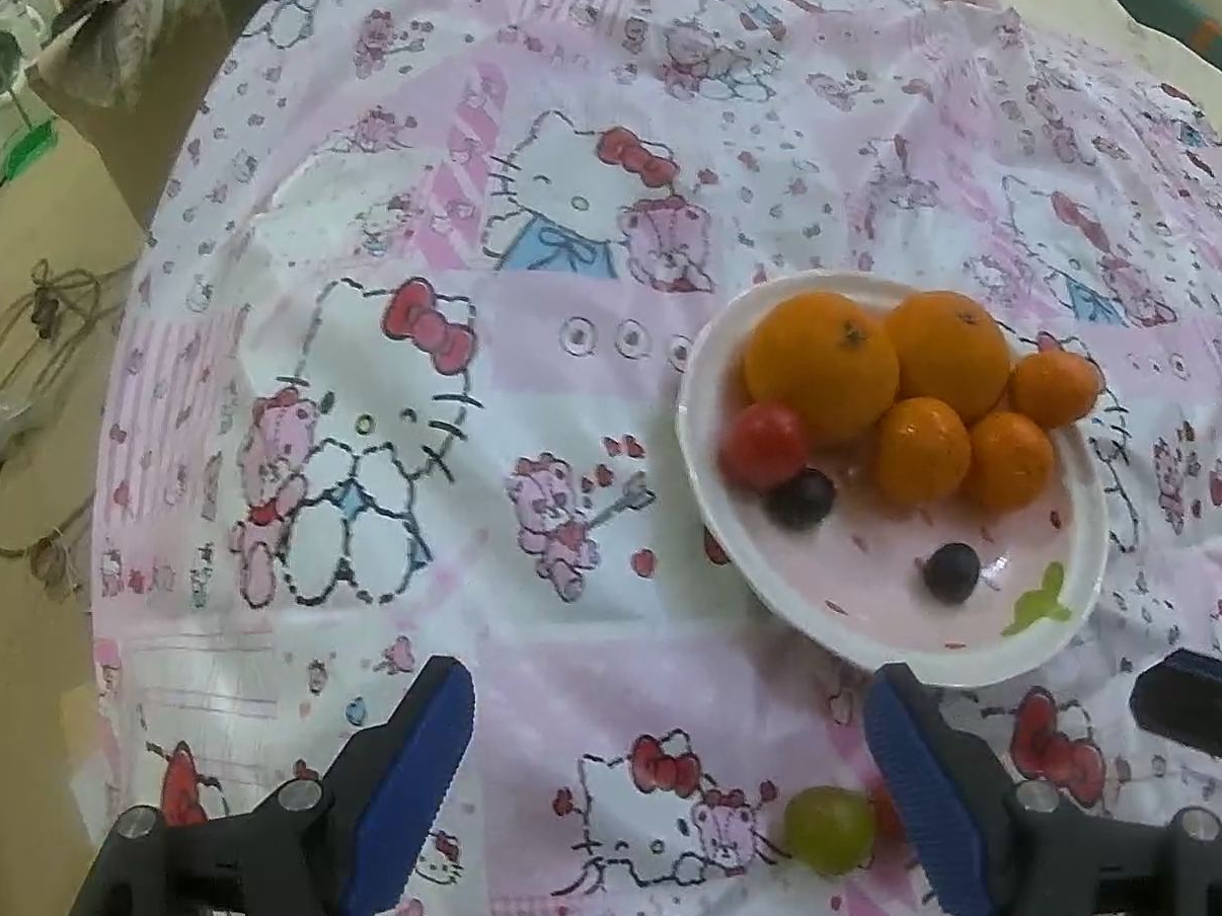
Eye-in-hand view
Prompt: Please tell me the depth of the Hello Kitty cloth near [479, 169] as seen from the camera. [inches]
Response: 10.7

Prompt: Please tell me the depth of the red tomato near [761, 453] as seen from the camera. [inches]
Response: 8.4

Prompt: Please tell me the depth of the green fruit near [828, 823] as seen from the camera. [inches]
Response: 6.9

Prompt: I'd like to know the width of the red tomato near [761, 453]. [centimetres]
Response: 3.1

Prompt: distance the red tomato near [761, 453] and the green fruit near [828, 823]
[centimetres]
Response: 12.6

